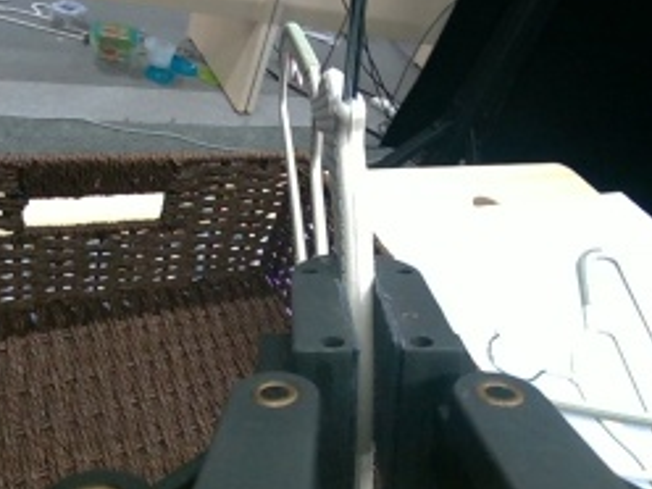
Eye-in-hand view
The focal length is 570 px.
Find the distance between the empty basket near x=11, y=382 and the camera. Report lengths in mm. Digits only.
311
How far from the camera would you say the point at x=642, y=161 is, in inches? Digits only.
51.7
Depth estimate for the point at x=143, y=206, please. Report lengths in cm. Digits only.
36.5
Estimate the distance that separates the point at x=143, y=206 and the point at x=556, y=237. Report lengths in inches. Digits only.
18.9
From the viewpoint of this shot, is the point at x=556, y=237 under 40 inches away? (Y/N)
Y
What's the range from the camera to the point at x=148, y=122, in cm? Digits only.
172.2
